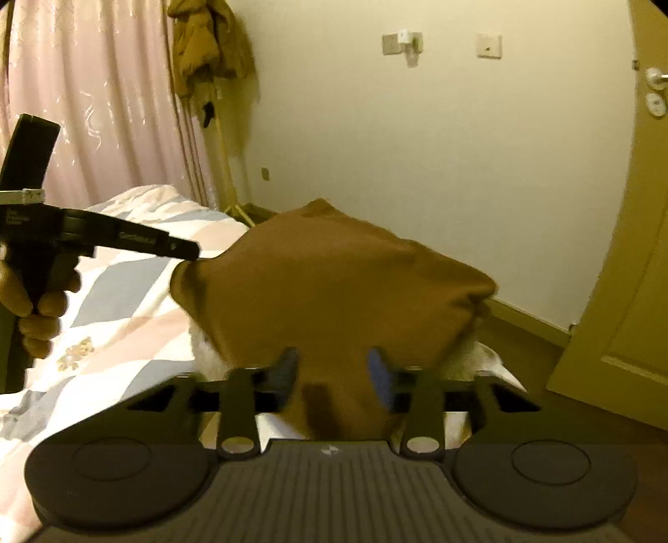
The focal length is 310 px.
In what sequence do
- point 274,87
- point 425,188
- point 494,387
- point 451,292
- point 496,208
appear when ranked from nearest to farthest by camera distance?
point 494,387, point 451,292, point 496,208, point 425,188, point 274,87

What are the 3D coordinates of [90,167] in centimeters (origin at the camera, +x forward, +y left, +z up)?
(122.7, 133.2, 64.1)

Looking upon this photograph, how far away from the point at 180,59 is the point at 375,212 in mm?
1325

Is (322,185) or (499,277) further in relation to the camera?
(322,185)

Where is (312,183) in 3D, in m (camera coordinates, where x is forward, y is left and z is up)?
(1.661, 0.115, 0.555)

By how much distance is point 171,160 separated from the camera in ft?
5.207

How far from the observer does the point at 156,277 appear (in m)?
0.457

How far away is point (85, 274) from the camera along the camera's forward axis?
44.6 cm

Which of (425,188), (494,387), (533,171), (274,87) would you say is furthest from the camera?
(274,87)

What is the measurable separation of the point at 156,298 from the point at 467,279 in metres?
0.434

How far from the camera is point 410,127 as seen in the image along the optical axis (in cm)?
109.4

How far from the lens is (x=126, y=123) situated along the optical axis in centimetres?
130.0

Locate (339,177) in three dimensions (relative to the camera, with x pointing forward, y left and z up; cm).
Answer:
(150.2, -3.2, 53.5)

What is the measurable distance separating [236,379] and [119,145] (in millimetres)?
1873

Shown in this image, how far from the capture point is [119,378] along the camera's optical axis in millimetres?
313

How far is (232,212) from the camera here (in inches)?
76.92

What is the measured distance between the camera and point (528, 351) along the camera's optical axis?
3.343 ft

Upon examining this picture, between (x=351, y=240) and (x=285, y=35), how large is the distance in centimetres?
157.6

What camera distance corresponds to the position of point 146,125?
1.401 meters

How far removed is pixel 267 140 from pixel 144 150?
0.762 metres

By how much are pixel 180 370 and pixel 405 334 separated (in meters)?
0.271

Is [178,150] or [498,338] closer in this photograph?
[498,338]
